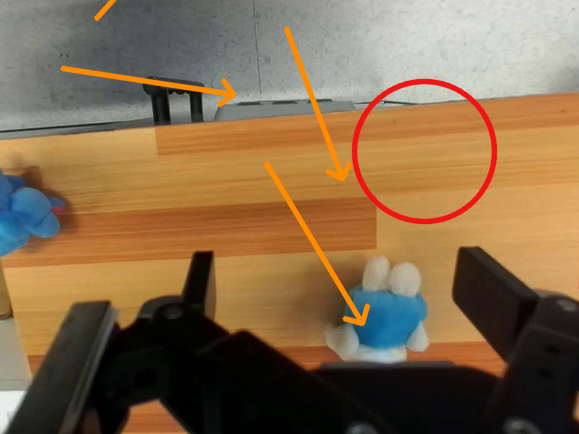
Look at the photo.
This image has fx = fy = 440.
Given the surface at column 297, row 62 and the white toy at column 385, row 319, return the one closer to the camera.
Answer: The white toy at column 385, row 319
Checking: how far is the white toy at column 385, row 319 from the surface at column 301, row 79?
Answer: 25.0 inches
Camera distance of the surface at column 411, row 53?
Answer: 30.6 inches
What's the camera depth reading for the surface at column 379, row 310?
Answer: 9.5 inches
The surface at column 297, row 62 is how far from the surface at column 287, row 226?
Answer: 23.8 inches
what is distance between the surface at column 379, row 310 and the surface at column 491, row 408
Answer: 6.6 inches
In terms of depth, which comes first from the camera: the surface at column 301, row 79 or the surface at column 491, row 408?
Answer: The surface at column 491, row 408
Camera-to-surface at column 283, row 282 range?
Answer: 10.3 inches
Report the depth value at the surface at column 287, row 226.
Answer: 10.0 inches
